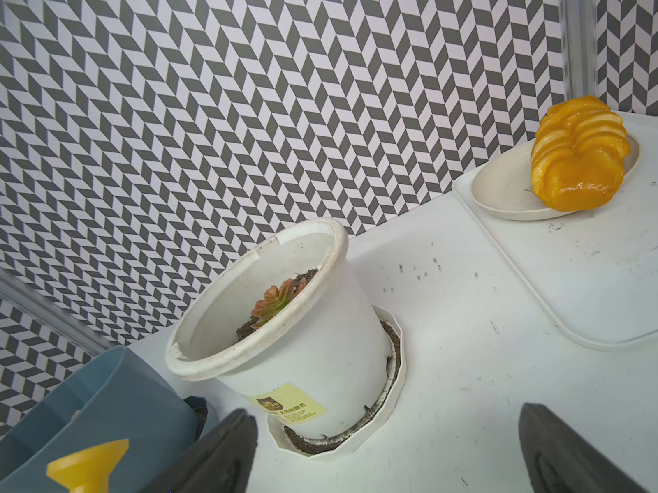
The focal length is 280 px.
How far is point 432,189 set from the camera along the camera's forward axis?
1.682 ft

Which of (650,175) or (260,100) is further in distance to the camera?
(260,100)

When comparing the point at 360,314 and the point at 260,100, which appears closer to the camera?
the point at 360,314

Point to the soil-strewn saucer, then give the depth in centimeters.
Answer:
(397,350), 28.4 centimeters

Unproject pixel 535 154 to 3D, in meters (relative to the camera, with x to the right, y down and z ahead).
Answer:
(0.269, -0.112, 0.328)

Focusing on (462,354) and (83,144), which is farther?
(83,144)

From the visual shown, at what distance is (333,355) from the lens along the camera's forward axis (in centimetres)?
21.6

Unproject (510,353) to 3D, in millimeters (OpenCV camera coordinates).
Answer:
(164, 90, 226)

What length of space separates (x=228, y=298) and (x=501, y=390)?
26.7cm

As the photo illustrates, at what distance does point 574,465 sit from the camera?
0.182 ft

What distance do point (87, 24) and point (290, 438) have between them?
0.583m

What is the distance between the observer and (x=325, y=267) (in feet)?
0.658

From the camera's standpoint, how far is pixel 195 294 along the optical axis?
688 mm

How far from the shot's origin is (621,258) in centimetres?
22.9

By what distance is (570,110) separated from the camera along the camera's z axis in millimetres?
341

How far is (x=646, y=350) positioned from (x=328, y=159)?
46.4 cm

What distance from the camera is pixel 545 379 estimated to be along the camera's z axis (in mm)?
196

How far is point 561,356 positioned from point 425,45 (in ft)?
1.399
